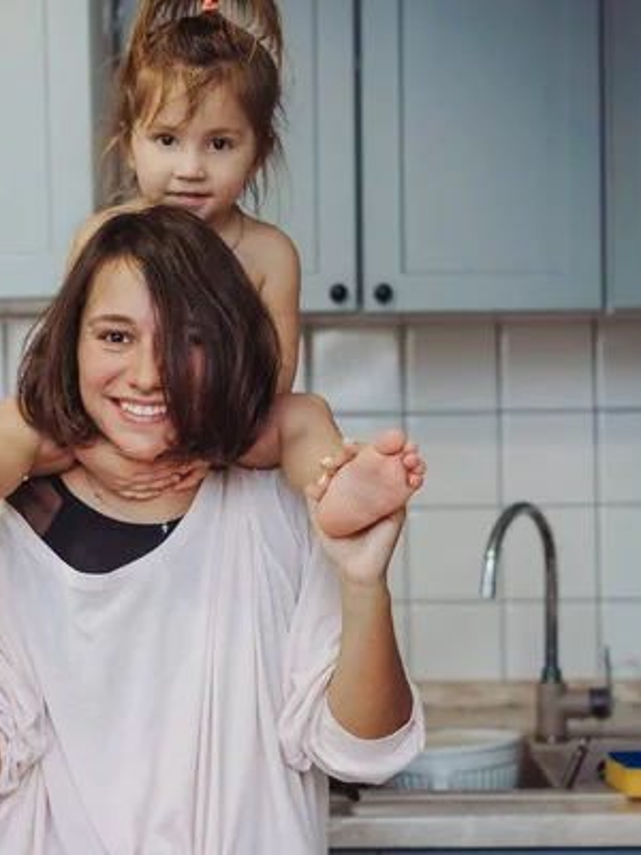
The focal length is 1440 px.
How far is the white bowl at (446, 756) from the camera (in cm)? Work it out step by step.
Edge pixels: (387, 782), (518, 782)
Real size ≈ 17.9 cm
Size in pixels = 518 - 387 = 131 px
Depth = focal length * real size / size in pixels = 1440 * 17.9 / 131 = 196.8 cm
